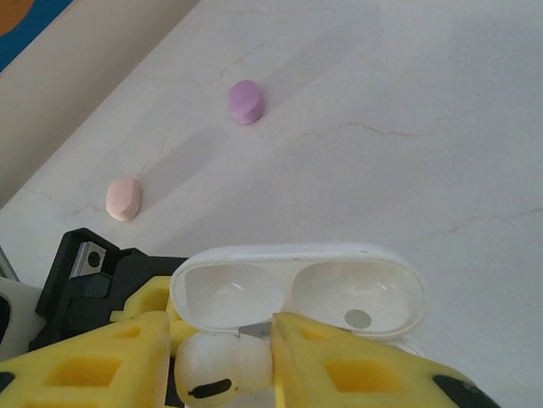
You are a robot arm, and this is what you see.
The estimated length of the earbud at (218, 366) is 0.7 inches.
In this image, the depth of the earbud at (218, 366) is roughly 3.0 inches.
